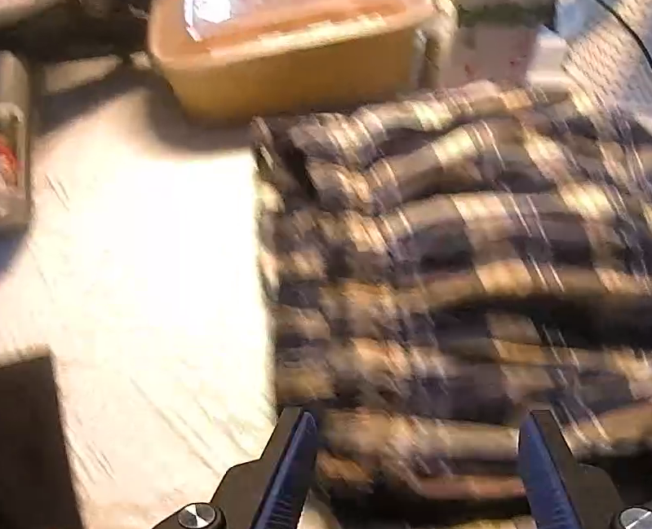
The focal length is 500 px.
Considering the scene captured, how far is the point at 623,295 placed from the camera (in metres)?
0.160

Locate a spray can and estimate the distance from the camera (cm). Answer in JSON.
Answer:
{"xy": [1, 140], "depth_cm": 20.6}

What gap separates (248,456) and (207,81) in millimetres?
193

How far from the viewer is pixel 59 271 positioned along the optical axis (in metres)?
0.216

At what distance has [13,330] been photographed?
19.3 centimetres

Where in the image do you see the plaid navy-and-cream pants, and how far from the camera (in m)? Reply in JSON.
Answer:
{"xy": [503, 277], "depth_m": 0.161}

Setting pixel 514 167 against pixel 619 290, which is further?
pixel 514 167

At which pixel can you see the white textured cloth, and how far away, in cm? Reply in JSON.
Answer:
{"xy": [143, 261], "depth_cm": 22.2}

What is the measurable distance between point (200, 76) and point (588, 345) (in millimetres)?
228

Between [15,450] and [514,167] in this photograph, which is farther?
[514,167]

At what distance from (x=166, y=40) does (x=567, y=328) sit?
0.847ft

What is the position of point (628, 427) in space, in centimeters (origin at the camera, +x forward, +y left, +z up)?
(12.4, -8.9, -4.9)

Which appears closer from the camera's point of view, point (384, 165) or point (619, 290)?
point (619, 290)

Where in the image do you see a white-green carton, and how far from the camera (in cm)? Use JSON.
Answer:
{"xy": [491, 9], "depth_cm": 25.9}

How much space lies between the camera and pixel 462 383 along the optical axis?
146 millimetres

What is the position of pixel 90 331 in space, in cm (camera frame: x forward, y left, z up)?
(19.5, 10.1, -2.6)

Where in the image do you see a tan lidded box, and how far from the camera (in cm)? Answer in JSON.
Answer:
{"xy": [291, 33], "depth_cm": 26.1}

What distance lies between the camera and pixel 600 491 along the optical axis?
0.075 metres

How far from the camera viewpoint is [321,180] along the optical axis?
208 millimetres

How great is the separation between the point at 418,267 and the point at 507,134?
0.276 feet

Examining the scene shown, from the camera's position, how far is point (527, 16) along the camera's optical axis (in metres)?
0.264

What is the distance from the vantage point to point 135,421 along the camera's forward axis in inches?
6.70
